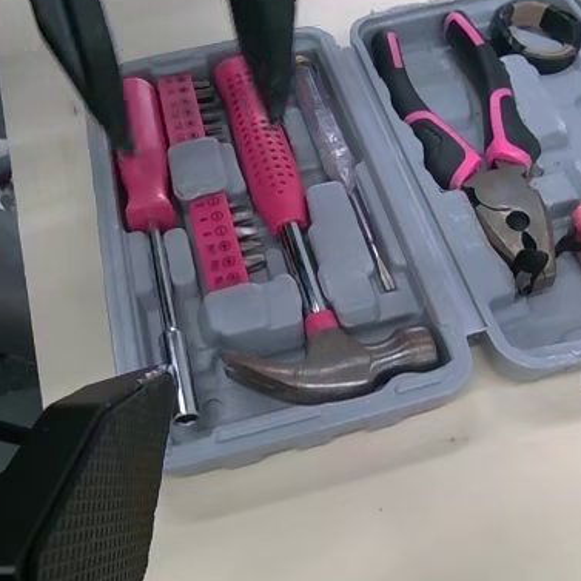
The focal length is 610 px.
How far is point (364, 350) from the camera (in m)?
0.215
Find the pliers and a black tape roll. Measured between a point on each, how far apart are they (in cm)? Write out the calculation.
Pliers: pixel (493, 176), depth ~ 25.1 cm
Black tape roll: pixel (527, 14), depth ~ 30.5 cm
Gap in the image plane ~ 10.1 cm
Depth gap = 30.5 - 25.1 = 5.4 cm
Distance = sqrt(gap in the image plane**2 + depth gap**2) = sqrt(10.1**2 + 5.4**2) = 11.5 cm
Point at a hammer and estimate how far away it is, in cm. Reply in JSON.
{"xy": [339, 369], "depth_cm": 21.2}
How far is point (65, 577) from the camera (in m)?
0.061
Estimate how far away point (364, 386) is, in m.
0.209
